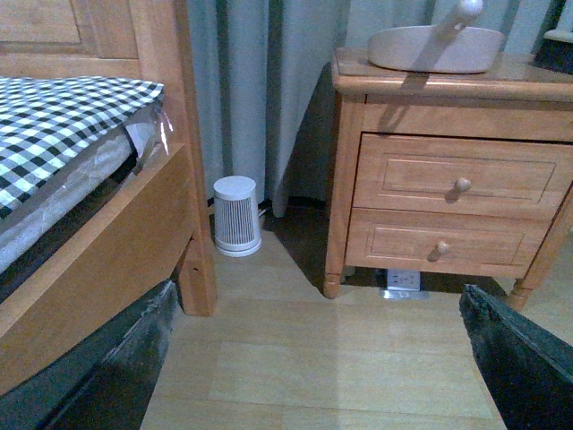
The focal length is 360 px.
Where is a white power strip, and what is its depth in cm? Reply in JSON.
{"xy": [403, 279], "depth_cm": 88.0}
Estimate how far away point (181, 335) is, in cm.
76.2
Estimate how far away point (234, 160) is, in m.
1.004
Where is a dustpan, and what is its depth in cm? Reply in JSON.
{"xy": [436, 47], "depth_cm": 56.2}
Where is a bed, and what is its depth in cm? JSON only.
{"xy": [81, 225], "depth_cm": 34.7}
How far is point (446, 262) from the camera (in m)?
0.752
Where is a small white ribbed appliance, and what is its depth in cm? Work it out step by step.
Location: (235, 216)
Edge pixels: (237, 176), (237, 256)
Size in the image = 256 - 176 = 80 px
Actual size ≈ 21.9 cm
Depth = focal length × actual size / size in the image = 360 × 21.9 / 80 = 98.5 cm
